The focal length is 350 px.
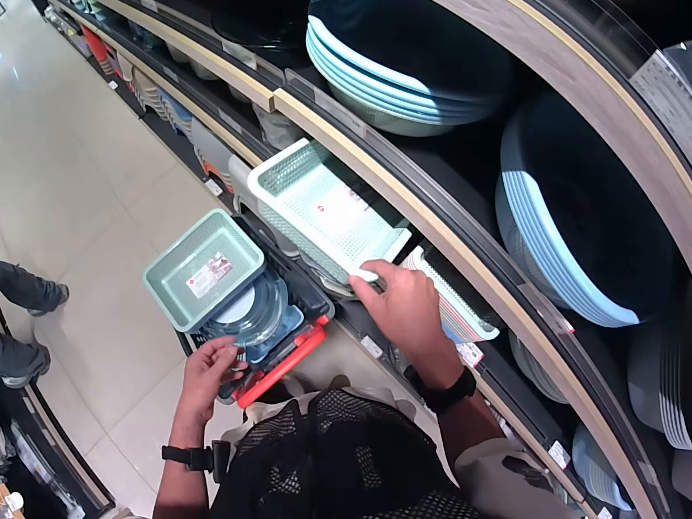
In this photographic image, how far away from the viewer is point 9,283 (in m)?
0.99

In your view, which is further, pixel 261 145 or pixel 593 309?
pixel 261 145

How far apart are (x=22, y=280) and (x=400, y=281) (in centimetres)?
160.9

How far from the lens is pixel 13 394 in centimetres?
97.6

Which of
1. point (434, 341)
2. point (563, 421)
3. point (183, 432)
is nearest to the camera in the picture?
point (434, 341)

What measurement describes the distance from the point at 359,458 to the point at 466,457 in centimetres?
13.0

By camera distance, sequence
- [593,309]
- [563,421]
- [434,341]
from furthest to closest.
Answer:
[563,421] → [434,341] → [593,309]

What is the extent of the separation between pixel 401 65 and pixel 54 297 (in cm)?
178.8

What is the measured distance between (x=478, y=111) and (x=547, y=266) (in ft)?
0.68

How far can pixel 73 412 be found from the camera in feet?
3.93

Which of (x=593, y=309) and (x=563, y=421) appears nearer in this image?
(x=593, y=309)

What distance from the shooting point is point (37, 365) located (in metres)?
1.13

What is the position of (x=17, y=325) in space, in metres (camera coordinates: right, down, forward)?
(-1.787, 0.334, 1.243)

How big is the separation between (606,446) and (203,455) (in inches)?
26.32

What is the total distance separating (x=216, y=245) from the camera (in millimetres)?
1029

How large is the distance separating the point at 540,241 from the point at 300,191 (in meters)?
0.40

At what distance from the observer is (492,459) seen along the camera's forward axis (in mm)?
307

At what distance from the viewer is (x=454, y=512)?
9.22 inches

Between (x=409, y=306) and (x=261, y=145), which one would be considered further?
(x=261, y=145)

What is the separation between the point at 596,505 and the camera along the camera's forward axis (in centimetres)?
65.1

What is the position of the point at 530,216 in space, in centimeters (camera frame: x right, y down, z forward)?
(18.6, -4.5, 31.4)

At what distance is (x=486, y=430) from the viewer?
38.0 centimetres

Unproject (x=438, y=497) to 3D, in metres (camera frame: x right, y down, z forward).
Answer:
(0.093, 0.218, 0.261)
